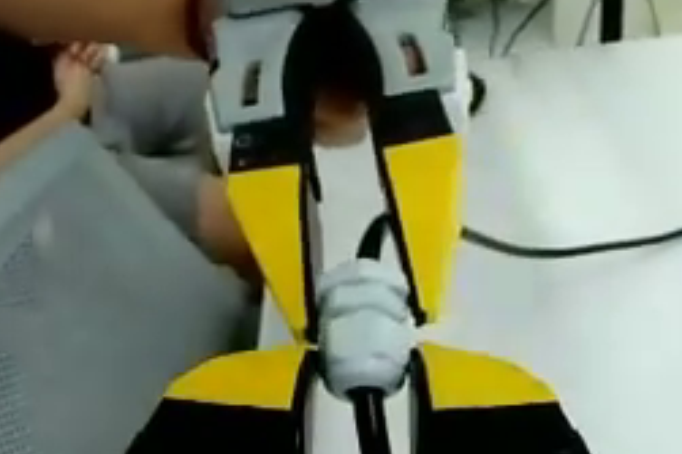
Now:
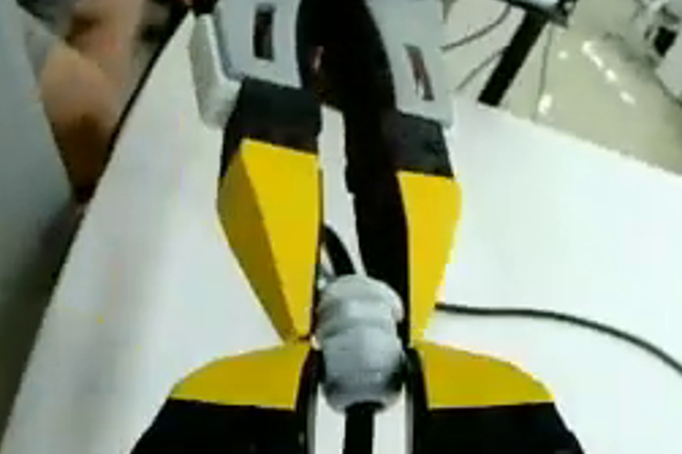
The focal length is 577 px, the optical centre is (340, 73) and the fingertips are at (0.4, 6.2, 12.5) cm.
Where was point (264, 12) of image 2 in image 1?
[253, 68]
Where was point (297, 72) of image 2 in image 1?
[282, 102]
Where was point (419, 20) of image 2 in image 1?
[412, 8]
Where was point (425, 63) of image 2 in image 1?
[419, 44]
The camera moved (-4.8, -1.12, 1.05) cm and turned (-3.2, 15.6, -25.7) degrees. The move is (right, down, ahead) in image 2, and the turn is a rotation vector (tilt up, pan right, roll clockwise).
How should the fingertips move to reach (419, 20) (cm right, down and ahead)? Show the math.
Match in image 1: (412, 8)
Lens distortion: small
With the camera's turn undone = (412, 8) rotated by (3.2, -15.6, 25.7) degrees = (288, -21)
Parallax in x = 288 - 419 = -131 px
Pixels from centre = 288 - 340 = -52 px
Depth = (focal length · move right - pixels from centre · move ahead) / parallax = (577 · (-4.8) - (-52) · 1.05) / (-131) = (-2769.6 - (-54.6)) / (-131) = -2715 / (-131) = 20.7 cm
Right of the camera = (x - centre x) · depth / focal length = (419 - 340) · 20.7 / 577 = 2.8 cm
Down from the camera = (y - centre y) · depth / focal length = (20 - 73) · 20.7 / 577 = -1.9 cm
Offset = (right, down, depth) - fingertips = (2.8, -1.9, 20.7) - (0.4, 6.2, 12.5) = (2.4, -8.1, 8.2) cm
Is that point where the fingertips would close? no
